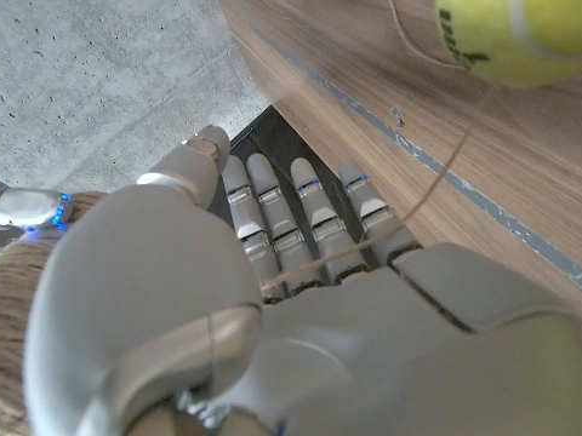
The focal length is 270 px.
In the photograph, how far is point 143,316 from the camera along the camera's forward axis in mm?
46

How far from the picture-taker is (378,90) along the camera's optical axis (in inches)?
11.27

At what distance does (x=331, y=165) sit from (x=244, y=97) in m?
0.44

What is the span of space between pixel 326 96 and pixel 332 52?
8.9 cm

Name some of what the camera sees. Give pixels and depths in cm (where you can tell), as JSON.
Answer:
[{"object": "thin twine strand", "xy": [429, 190]}, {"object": "ball", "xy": [535, 38], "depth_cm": 8.6}]

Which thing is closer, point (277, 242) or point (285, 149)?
point (277, 242)

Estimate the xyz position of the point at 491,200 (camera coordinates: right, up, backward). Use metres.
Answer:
(0.165, 0.013, -0.235)

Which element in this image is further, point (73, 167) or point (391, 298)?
point (73, 167)

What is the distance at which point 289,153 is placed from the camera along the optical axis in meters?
0.74

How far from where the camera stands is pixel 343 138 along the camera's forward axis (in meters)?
0.45

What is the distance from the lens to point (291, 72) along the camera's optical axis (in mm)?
492

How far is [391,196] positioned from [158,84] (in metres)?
0.67

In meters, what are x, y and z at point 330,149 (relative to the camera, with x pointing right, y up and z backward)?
(0.078, 0.127, -0.554)

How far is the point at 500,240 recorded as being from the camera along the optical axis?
0.837ft

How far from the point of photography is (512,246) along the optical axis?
0.24 metres

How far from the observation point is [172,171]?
0.08 meters

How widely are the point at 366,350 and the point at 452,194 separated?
0.874 feet

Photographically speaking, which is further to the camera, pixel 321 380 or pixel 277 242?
pixel 277 242
